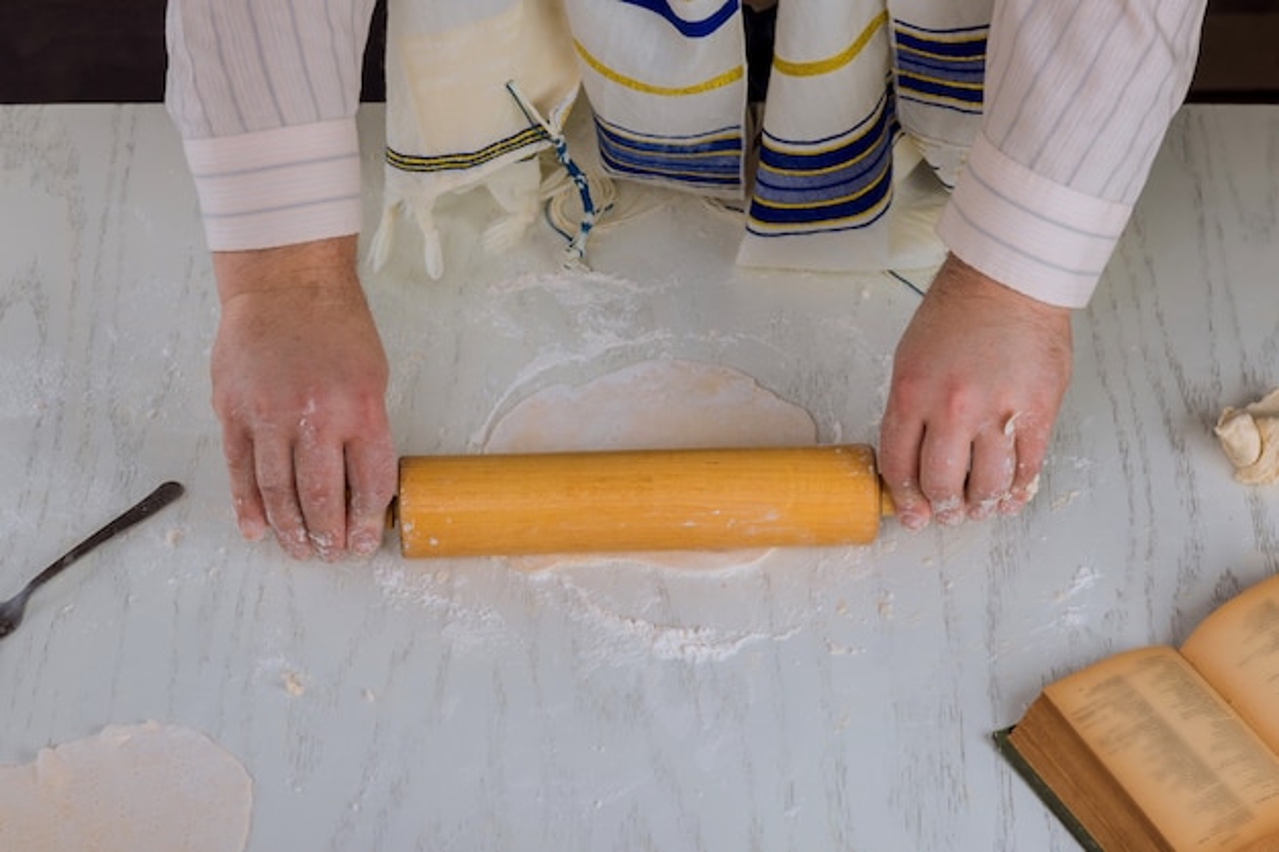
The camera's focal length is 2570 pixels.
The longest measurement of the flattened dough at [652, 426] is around 18 cm.
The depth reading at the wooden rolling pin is 132 cm.
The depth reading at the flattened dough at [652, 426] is 141 cm.
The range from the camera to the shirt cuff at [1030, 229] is 130 cm.
